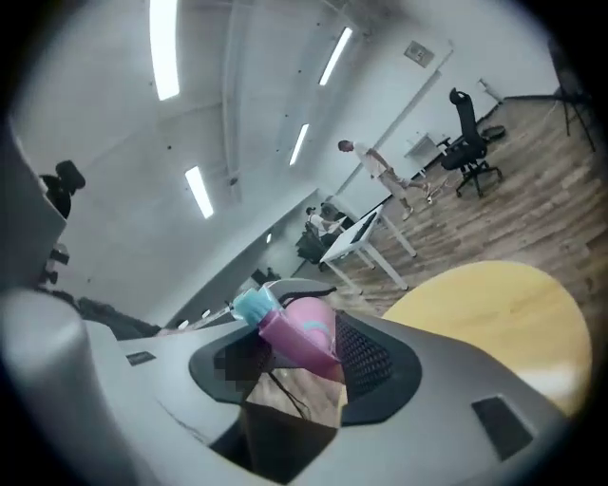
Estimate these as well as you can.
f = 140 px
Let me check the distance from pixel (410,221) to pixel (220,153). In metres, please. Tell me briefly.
I get 4.32 meters.

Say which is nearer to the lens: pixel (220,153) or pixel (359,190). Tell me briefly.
Pixel (220,153), I think.

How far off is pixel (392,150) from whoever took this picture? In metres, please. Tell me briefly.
Close to 3.49 meters.

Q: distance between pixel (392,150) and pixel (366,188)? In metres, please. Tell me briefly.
Around 1.69 meters, point to point.

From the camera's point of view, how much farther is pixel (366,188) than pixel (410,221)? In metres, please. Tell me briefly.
2.52 meters.

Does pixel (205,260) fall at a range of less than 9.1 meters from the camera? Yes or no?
Yes

